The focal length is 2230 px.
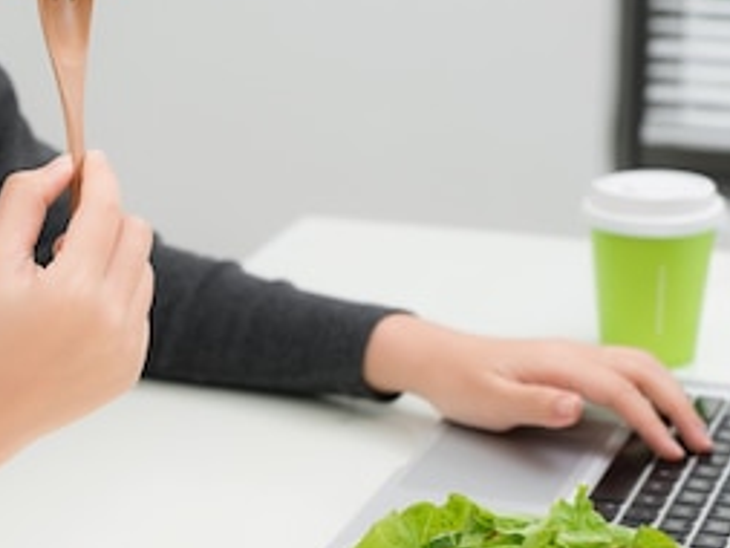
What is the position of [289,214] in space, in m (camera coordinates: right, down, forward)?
(-0.09, -0.07, 2.69)

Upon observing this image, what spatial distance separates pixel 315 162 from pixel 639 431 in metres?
1.37

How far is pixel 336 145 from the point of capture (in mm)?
2647

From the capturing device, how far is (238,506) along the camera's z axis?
4.16 feet

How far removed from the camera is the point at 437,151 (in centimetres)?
261

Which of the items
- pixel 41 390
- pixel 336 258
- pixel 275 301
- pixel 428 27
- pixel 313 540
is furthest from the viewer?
pixel 428 27

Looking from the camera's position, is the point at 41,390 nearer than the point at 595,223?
Yes

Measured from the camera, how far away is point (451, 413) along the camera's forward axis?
4.53ft

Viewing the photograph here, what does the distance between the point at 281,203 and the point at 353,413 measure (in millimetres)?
1285

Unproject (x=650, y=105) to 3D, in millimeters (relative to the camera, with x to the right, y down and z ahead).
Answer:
(337, -199, 2694)

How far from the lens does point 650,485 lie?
4.20ft

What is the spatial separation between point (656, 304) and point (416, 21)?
114 cm

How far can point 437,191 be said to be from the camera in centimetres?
263

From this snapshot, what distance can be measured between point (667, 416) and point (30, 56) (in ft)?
5.02

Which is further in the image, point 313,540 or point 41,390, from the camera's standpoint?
point 313,540

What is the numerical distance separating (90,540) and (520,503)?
0.24 meters

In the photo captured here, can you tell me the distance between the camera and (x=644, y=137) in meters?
2.70

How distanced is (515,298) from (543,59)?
3.10 feet

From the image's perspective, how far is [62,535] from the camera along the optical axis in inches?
48.2

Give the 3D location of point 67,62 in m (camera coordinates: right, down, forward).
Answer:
(-0.15, -0.11, 1.12)

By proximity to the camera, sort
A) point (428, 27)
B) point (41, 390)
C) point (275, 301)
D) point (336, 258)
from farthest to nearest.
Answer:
point (428, 27), point (336, 258), point (275, 301), point (41, 390)

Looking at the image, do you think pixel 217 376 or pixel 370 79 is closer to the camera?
pixel 217 376

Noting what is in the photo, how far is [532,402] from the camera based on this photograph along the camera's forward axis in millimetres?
1338
